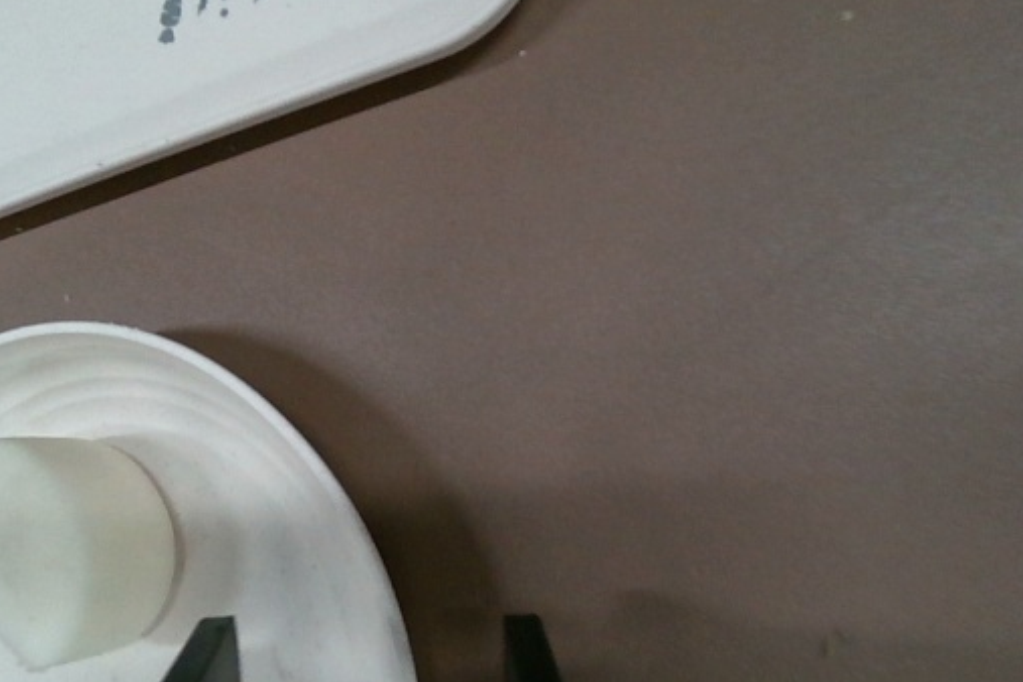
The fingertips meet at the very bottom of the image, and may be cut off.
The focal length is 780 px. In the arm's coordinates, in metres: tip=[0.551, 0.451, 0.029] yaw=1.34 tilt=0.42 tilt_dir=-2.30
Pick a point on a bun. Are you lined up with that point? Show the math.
Bun: at (53, 535)
Going straight down, the gripper lands at: (388, 639)
Offset right in the picture ~ -0.068 m
Offset up in the picture ~ 0.024 m
Picture right, in the arm's axes = (cos(yaw), sin(yaw)) = (cos(1.34), sin(1.34)) = (0.229, 0.973)
Picture up, in the arm's axes = (-sin(yaw), cos(yaw)) = (-0.973, 0.229)
Move = offset right * picture right + offset up * picture up = -0.068 * (0.229, 0.973) + 0.024 * (-0.973, 0.229) = (-0.039, -0.061) m
Goal = tip + move = (0.551, 0.451) + (-0.039, -0.061) = (0.512, 0.390) m
Length of the move = sqrt((-0.039)**2 + (-0.061)**2) = 0.072 m
Lined up (within 0.02 m)? 0.072 >= 0.02, so no
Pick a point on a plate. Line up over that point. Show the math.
Plate: at (315, 549)
Going straight down, the gripper lands at: (388, 639)
Offset right in the picture ~ -0.022 m
Offset up in the picture ~ 0.018 m
Picture right, in the arm's axes = (cos(yaw), sin(yaw)) = (cos(1.34), sin(1.34)) = (0.229, 0.973)
Picture up, in the arm's axes = (-sin(yaw), cos(yaw)) = (-0.973, 0.229)
Move = offset right * picture right + offset up * picture up = -0.022 * (0.229, 0.973) + 0.018 * (-0.973, 0.229) = (-0.023, -0.017) m
Goal = tip + move = (0.551, 0.451) + (-0.023, -0.017) = (0.528, 0.434) m
Length of the move = sqrt((-0.023)**2 + (-0.017)**2) = 0.029 m
Lined up to begin with (within 0.02 m)? 0.029 >= 0.02, so no
